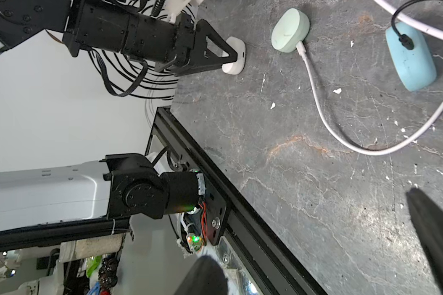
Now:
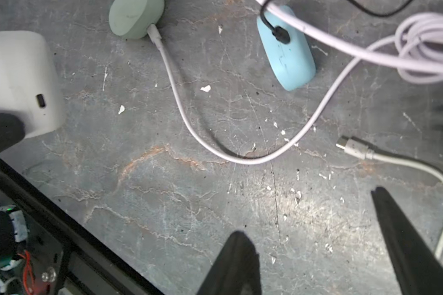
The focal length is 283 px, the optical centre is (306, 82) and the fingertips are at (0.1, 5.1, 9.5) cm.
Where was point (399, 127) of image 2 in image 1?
out of view
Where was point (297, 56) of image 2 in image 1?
[420, 60]
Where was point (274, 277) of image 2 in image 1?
[388, 259]
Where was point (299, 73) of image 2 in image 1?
[421, 75]
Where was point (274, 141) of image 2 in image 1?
[394, 137]
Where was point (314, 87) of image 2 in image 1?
[434, 90]
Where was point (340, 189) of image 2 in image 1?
out of view
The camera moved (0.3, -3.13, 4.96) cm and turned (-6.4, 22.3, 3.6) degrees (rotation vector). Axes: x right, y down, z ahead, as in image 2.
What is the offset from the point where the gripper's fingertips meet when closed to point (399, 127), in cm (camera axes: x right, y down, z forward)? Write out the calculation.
Same point in image 1: out of view, so can't triangulate
Estimated depth ~ 21.3 cm
Right of the camera ~ 7.0 cm
Down from the camera ~ 3.2 cm
Offset = (right, down, depth) - fingertips = (7.0, 3.2, 21.3) - (0.1, 5.1, 9.5) = (6.9, -1.9, 11.8) cm
Is that point where the fingertips would close? no
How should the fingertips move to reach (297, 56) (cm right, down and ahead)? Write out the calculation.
Same point in image 1: (420, 60)
Lens distortion: small
Corrected for the turn = (420, 60) rotated by (6.4, -22.3, -3.6) degrees = (303, 27)
Parallax in y = 27 - 56 = -29 px
Pixels from centre = 27 - 82 = -55 px
Depth = (focal length * move down - pixels from centre * move ahead) / parallax = (283 * (-3.13) - (-55) * 4.96) / (-29) = (-885.79 - (-272.8)) / (-29) = -612.99 / (-29) = 21.1 cm
Right of the camera ~ -0.6 cm
Down from the camera ~ -1.8 cm
Offset = (right, down, depth) - fingertips = (-0.6, -1.8, 21.1) - (0.1, 5.1, 9.5) = (-0.7, -6.9, 11.6) cm
Is that point where the fingertips would close? no
